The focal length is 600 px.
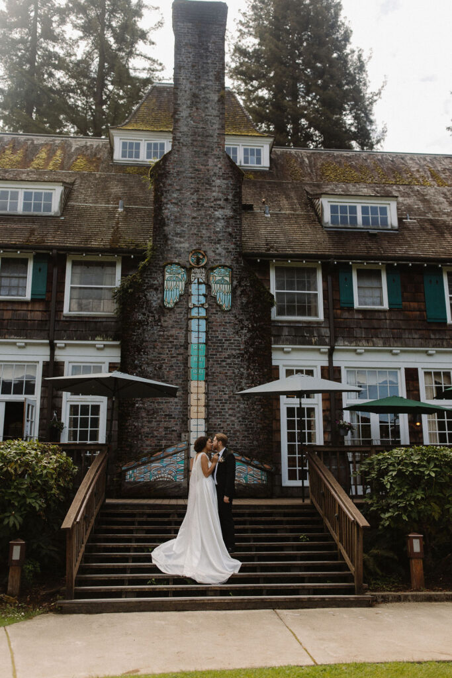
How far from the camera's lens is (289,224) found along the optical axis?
1730 centimetres

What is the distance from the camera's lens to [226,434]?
13969mm

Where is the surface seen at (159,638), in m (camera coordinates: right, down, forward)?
(-0.73, 3.28, 6.62)

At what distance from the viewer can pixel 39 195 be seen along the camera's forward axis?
17.0 meters

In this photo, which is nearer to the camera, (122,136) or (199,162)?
(199,162)

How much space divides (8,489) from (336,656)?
5361 mm

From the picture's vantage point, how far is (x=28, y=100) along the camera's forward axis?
29.5 meters

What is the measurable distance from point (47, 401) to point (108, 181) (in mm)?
7726

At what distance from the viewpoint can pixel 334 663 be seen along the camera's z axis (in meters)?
5.82

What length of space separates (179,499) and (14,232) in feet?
27.3

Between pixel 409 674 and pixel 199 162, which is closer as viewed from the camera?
pixel 409 674

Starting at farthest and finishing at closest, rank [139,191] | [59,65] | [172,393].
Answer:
[59,65] → [139,191] → [172,393]

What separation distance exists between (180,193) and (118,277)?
2695 millimetres

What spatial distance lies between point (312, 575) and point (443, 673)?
3.54 meters

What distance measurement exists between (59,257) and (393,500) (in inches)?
402

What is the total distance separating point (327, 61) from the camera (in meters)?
31.6

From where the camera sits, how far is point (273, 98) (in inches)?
1235

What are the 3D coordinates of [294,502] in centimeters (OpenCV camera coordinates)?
(137, 324, 1200)

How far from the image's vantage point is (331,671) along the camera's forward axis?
18.2 feet

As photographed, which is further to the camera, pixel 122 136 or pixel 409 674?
pixel 122 136

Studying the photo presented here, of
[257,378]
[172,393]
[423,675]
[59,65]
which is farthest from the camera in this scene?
[59,65]

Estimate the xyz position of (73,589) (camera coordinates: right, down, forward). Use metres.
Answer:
(-2.05, 3.37, 8.15)

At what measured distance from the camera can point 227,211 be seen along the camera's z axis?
15.6 metres
